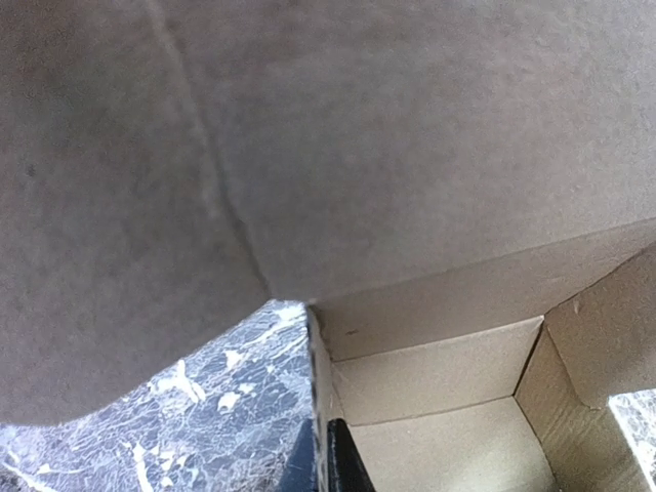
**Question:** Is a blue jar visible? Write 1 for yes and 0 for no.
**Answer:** 0

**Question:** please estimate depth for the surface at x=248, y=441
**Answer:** Roughly 172 mm

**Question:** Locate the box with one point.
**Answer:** x=441, y=390

